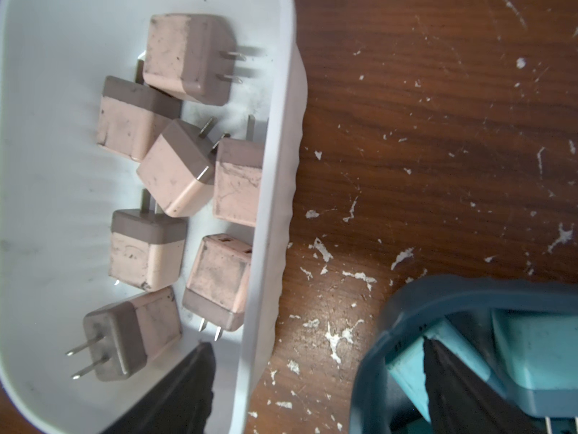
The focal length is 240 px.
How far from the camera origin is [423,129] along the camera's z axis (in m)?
0.141

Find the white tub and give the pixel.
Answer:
(279,188)

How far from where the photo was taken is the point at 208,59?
0.144 metres

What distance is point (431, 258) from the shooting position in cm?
14.3

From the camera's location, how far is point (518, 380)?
110 millimetres

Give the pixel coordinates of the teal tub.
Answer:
(404, 312)

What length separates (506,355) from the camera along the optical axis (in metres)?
0.116

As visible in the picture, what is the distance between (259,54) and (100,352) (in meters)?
0.202

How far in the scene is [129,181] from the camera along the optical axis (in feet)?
0.643

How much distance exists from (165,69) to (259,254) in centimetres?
12.4

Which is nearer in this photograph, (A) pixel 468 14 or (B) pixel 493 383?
(B) pixel 493 383

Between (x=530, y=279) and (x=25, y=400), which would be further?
(x=25, y=400)

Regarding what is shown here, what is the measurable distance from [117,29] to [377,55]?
0.163 meters

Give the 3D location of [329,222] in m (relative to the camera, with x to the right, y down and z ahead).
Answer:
(0.027, 0.004, 0.160)

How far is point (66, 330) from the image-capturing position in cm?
17.4

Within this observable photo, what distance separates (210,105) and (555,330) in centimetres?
22.7

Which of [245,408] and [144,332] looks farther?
[144,332]

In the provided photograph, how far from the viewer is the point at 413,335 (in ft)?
0.418

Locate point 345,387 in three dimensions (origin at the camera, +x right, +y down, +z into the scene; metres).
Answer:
(0.039, 0.108, 0.162)
